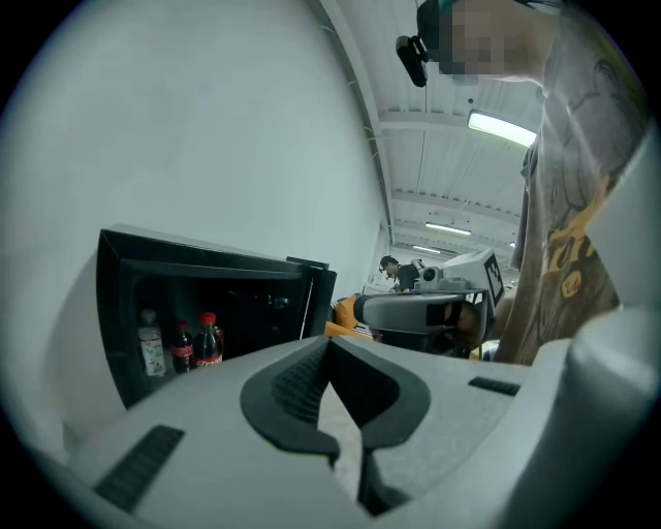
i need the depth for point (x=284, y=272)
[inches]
The camera is 11.2 in from point (x=284, y=272).
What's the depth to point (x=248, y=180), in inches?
About 22.1 in from the camera.
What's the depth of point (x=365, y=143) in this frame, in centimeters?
Approximately 158.6 cm.
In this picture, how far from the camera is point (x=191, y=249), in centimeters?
Its depth is about 12.8 cm.
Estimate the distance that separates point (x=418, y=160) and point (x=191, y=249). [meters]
My estimate is 2.858 m.
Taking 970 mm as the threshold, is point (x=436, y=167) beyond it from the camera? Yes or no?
Yes
